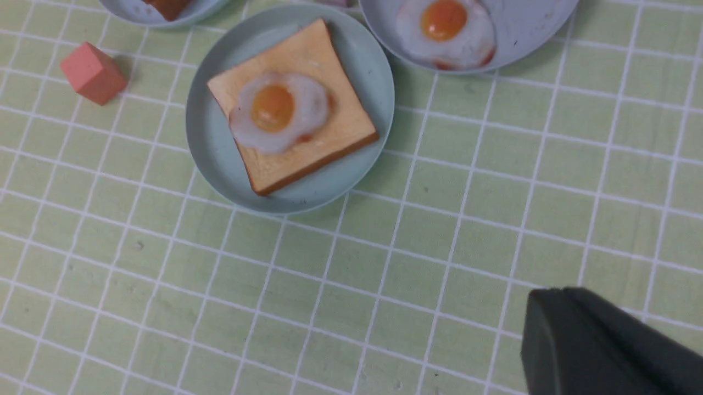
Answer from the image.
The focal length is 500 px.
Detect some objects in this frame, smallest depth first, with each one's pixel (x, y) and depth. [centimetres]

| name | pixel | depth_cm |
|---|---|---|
| fried egg | [445, 34] | 41.7 |
| fried egg | [274, 112] | 41.7 |
| bread slice | [310, 52] | 42.7 |
| light blue plate | [214, 152] | 45.2 |
| pink block | [93, 74] | 46.0 |

